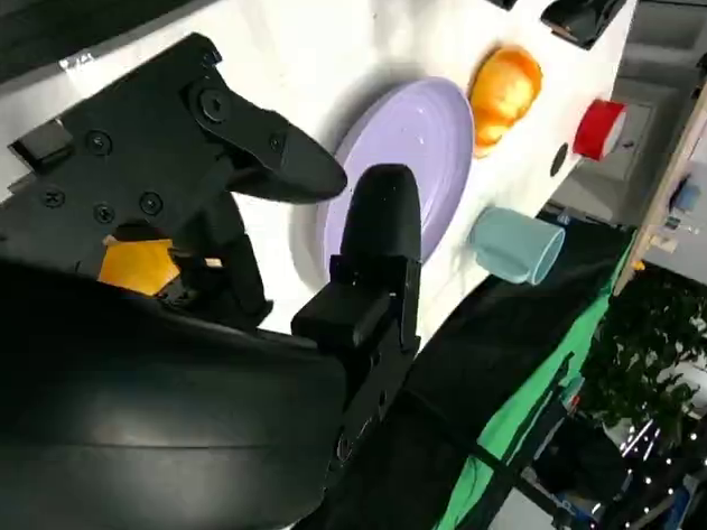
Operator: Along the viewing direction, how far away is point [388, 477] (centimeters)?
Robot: around 88.5 cm
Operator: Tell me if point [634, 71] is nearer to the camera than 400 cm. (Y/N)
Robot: Y
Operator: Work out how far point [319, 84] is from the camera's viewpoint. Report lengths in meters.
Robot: around 0.269 m
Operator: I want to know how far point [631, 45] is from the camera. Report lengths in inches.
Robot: around 68.7 in
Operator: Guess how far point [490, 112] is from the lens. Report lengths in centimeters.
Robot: around 40.6 cm
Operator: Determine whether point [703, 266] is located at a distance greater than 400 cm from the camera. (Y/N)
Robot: N
